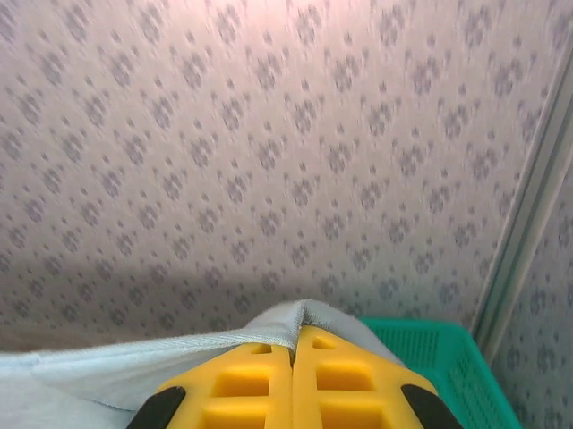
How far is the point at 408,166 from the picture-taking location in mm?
571

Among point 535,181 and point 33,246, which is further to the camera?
point 33,246

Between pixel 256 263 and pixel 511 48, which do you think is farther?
pixel 256 263

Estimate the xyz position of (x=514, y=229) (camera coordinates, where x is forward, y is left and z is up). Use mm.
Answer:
(589, -385, -24)

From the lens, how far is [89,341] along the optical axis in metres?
0.760

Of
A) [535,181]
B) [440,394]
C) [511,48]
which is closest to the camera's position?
[511,48]

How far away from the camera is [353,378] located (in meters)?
0.072

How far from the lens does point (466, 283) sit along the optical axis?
25.91 inches

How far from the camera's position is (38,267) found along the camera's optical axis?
737 millimetres

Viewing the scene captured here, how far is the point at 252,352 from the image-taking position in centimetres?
7.8

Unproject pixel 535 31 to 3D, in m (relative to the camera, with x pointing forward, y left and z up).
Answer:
(0.476, -0.341, 0.252)

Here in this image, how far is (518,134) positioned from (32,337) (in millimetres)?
1031

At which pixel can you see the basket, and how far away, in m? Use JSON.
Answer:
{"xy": [438, 358], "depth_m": 0.685}

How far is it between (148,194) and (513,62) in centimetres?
62.0

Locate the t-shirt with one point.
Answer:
[179,353]

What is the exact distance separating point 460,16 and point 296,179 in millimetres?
330

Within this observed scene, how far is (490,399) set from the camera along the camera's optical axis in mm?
546

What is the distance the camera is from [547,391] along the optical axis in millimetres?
526

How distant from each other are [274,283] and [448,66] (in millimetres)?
480
